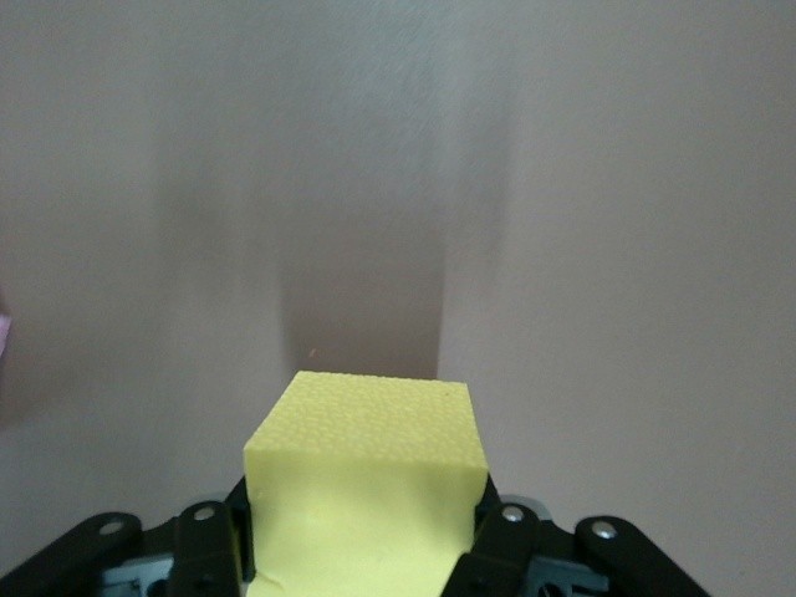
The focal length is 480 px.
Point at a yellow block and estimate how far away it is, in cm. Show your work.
Pixel: (366, 467)
Endpoints: (248, 484), (484, 484)
Size in pixels = 484 - 248 = 236 px
True size ≈ 5.8 cm
Distance = focal length × true size / size in pixels = 480 × 5.8 / 236 = 11.8 cm
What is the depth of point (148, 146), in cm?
19.7
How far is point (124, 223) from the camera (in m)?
0.202
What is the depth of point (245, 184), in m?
0.202
